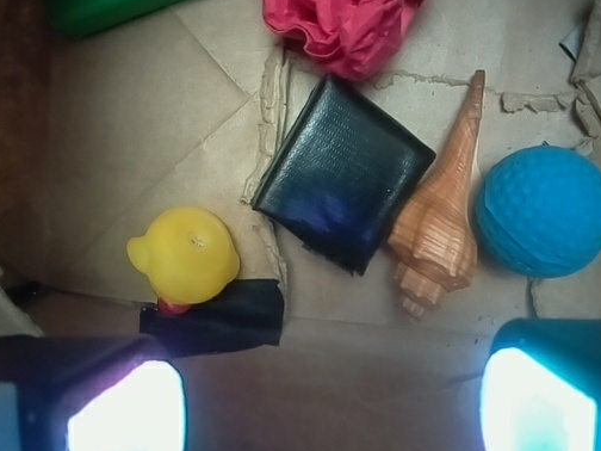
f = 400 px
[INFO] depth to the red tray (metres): not in view
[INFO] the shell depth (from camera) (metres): 0.115
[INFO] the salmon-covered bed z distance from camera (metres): can't see any salmon-covered bed
